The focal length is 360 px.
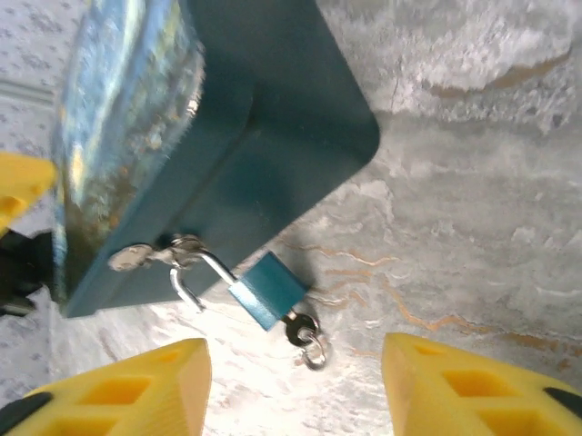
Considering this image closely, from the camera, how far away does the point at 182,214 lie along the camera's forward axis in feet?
0.392

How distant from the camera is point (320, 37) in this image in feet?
0.455

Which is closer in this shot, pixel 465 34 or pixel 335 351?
pixel 465 34

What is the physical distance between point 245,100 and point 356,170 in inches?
2.40

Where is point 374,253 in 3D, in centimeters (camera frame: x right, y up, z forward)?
(3.0, -1.3, 12.9)

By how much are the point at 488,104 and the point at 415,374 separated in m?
0.079

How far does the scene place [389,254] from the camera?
125 mm

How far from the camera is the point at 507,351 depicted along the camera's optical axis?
9.6cm

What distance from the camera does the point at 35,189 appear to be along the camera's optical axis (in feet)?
0.626

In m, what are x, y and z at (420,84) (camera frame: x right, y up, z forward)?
(0.043, 0.045, 0.119)

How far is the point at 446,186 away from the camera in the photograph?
0.111 m

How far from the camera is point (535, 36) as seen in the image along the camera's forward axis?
0.311 ft

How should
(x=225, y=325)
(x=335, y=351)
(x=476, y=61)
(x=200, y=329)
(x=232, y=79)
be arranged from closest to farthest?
(x=232, y=79)
(x=476, y=61)
(x=335, y=351)
(x=225, y=325)
(x=200, y=329)

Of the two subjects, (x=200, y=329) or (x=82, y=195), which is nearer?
(x=82, y=195)

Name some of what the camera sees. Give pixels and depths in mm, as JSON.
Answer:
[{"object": "key", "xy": [299, 328], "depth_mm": 149}, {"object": "box", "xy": [274, 109], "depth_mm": 93}, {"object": "tabletop", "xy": [473, 182], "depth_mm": 105}, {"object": "padlock", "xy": [265, 289], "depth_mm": 142}]

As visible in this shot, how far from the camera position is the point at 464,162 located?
10.7cm

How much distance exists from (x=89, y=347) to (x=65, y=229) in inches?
12.02

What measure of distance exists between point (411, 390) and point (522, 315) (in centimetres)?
4.3
